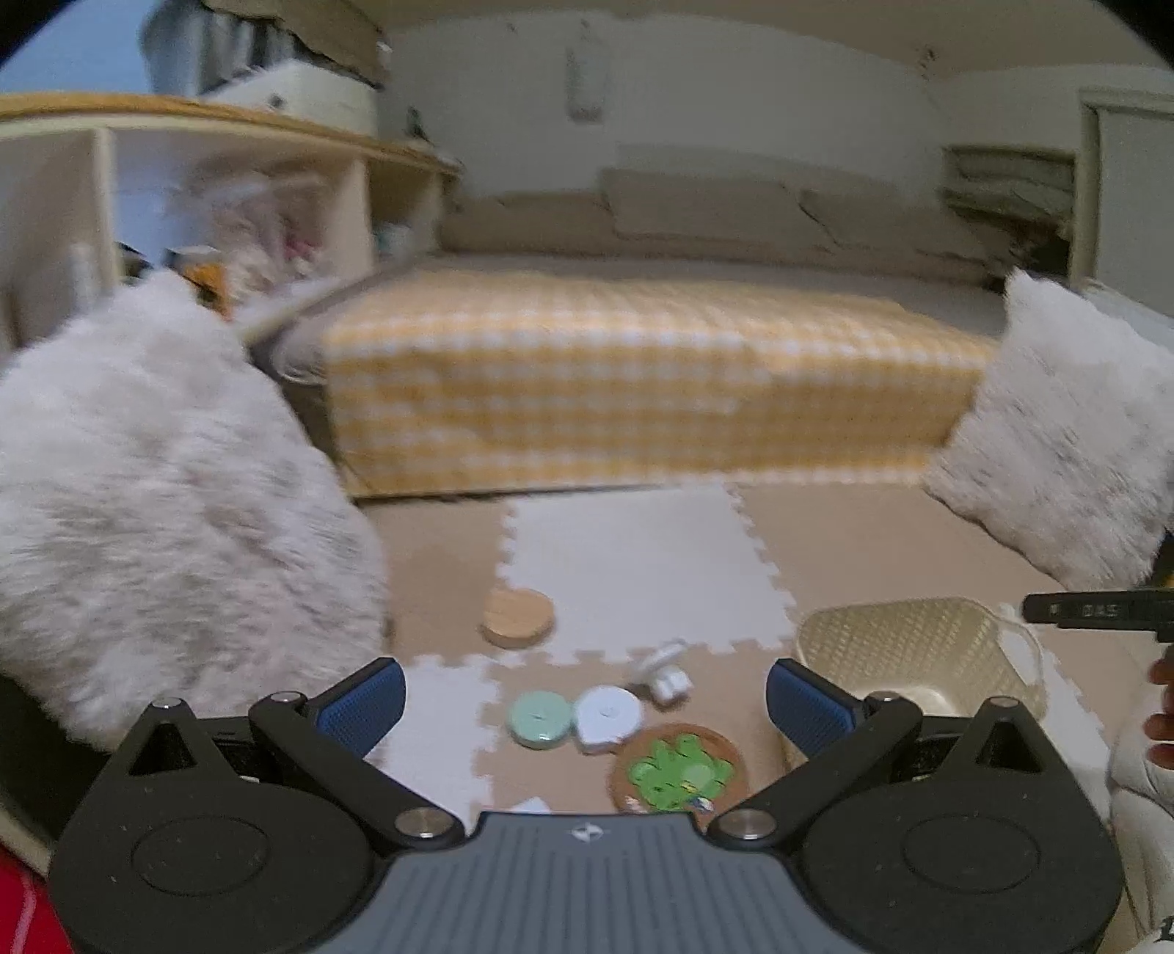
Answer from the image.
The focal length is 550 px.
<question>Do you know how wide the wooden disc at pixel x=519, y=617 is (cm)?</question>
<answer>6.5 cm</answer>
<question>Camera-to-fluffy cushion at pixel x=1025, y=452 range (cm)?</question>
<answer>52.0 cm</answer>
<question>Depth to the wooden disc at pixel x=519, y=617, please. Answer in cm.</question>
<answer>48.5 cm</answer>
